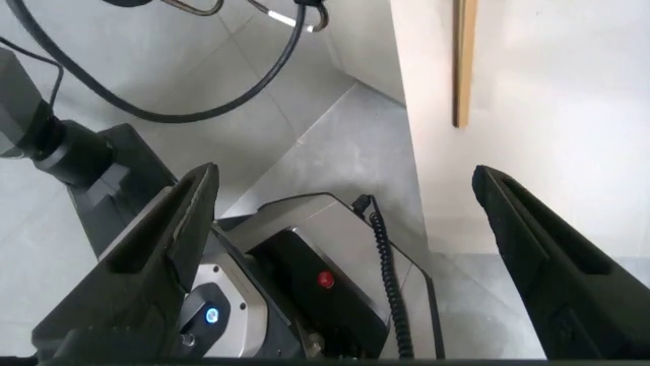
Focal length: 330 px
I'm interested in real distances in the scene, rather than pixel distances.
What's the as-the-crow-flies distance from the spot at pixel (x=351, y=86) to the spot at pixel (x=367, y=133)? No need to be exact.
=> approx 0.19 meters
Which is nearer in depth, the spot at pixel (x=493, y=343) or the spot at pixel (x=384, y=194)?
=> Looks like the spot at pixel (x=493, y=343).
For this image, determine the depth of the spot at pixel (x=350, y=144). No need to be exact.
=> It's about 0.96 meters away.
